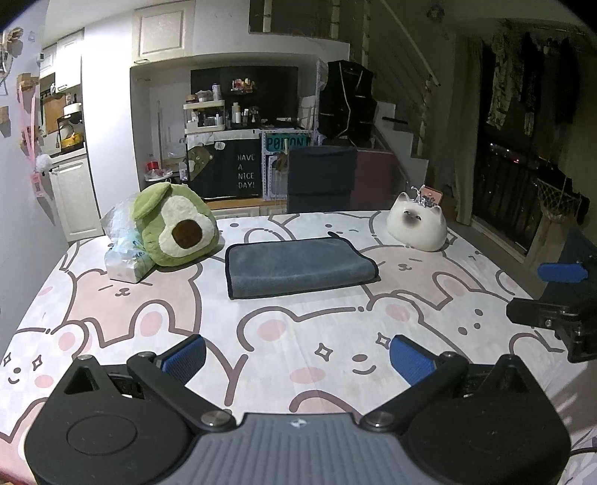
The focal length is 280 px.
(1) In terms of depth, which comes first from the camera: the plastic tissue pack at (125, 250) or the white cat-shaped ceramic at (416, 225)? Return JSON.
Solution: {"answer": "plastic tissue pack"}
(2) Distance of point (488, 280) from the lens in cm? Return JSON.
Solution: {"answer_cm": 58.1}
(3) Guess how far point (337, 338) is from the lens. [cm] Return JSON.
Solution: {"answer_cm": 43.5}
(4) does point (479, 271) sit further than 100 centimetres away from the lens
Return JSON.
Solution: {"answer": false}
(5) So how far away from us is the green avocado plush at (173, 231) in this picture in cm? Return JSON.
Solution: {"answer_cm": 54.2}
